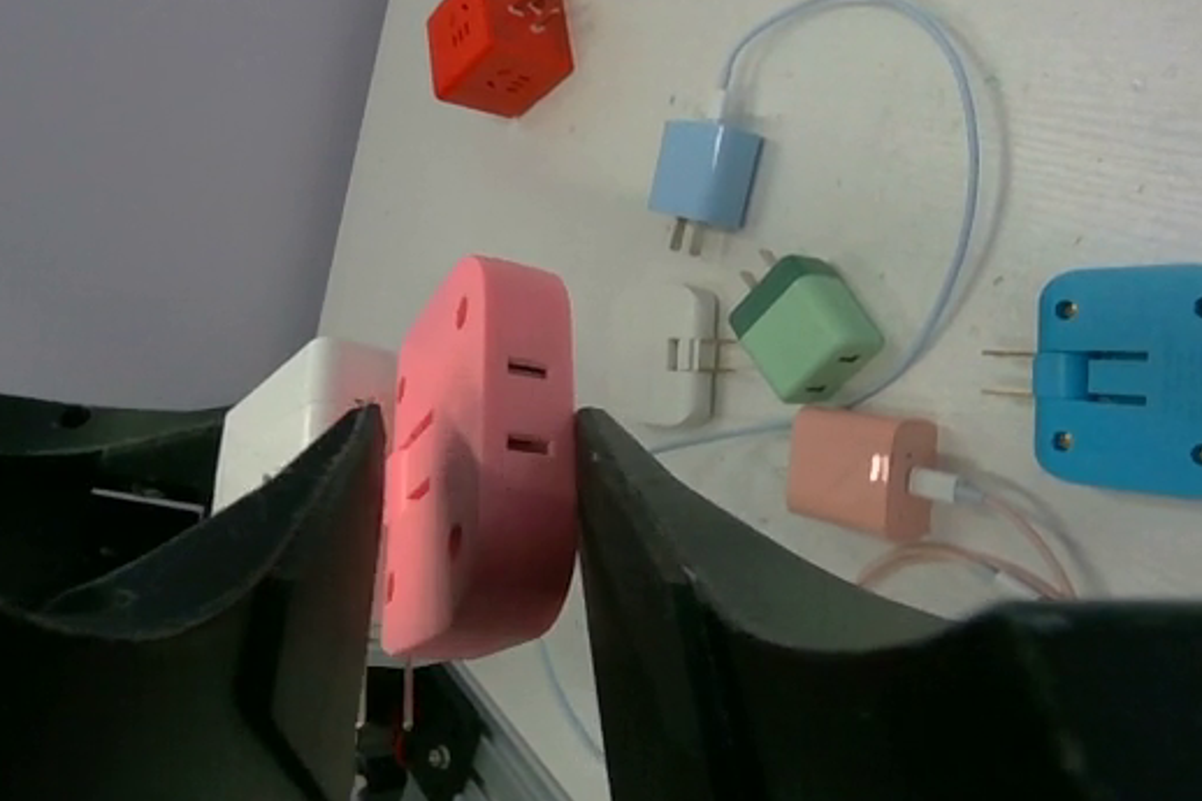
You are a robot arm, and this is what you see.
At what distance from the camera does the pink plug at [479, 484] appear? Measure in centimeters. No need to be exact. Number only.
13
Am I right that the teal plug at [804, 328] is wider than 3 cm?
yes
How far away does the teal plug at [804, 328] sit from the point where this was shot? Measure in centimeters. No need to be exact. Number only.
34
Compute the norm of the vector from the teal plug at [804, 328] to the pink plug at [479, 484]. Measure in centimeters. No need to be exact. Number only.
24
